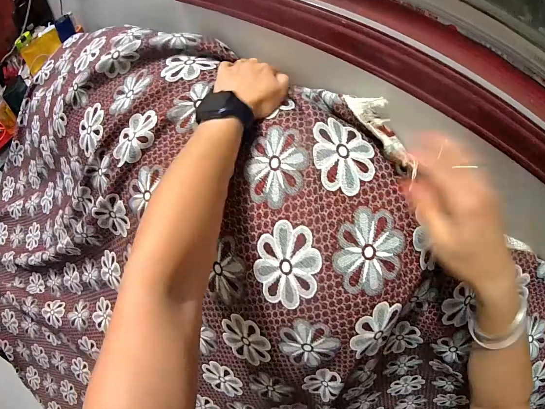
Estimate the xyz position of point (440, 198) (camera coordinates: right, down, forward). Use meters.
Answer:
(0.130, -0.003, 0.208)

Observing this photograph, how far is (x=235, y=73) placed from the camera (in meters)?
0.36

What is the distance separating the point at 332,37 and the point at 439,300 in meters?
0.36

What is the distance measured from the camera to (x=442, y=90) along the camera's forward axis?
256 mm

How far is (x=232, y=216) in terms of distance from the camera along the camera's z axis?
1.094 ft

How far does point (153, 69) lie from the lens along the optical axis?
40.2 cm

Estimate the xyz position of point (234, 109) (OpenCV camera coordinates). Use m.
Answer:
(-0.042, -0.101, 0.311)

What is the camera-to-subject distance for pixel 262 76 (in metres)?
0.35

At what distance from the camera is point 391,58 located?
0.887ft

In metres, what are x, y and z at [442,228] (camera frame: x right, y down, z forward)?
(0.132, 0.021, 0.208)

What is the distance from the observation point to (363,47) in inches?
11.04

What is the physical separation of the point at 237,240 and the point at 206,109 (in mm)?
146

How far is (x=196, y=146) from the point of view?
0.888 feet

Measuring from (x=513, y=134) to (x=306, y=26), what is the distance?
10.44 inches

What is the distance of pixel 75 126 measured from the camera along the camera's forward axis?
1.489 feet
